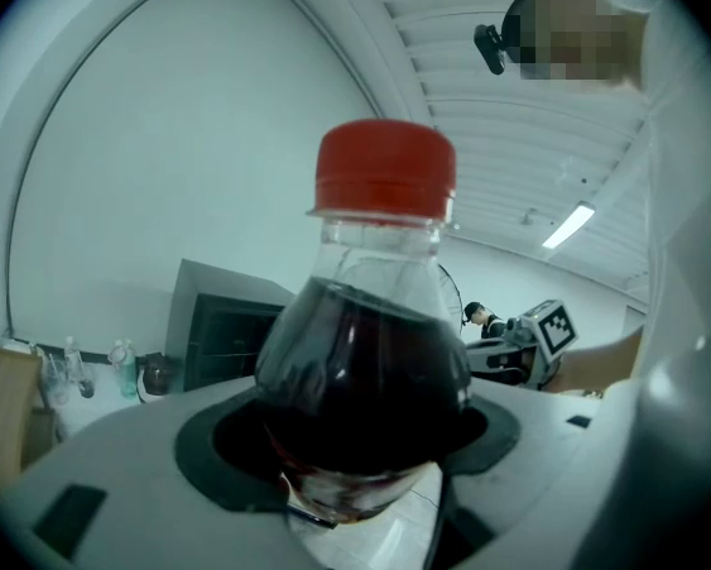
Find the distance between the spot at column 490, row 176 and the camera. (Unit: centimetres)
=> 190.3
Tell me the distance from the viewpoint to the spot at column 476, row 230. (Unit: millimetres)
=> 3344
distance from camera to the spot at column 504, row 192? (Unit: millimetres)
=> 2034
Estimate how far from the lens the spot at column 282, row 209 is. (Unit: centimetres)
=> 98.0
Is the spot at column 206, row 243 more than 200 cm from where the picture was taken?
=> No
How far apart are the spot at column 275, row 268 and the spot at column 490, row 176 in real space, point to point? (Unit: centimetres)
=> 264.7
